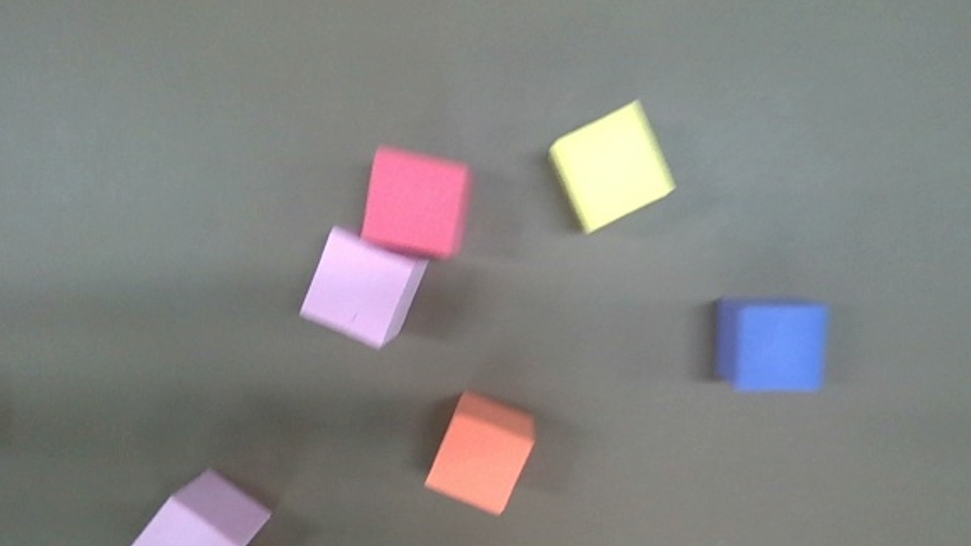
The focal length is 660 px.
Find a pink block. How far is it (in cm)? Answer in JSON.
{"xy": [418, 193], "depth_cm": 42.8}
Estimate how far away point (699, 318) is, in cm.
50.6
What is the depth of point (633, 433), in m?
0.526
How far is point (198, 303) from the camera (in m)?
0.504
